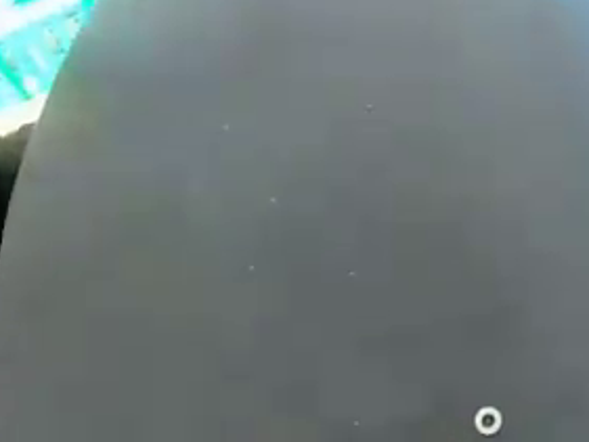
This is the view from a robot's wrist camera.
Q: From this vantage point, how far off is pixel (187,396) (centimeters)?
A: Approx. 13.7cm.
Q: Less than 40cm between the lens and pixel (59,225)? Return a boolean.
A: True
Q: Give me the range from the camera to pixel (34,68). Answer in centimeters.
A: Approx. 124.9cm.
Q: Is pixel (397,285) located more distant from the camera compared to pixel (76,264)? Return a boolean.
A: False
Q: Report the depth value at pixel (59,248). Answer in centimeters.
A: Approx. 17.1cm.
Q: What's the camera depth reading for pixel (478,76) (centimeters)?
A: Approx. 17.8cm.
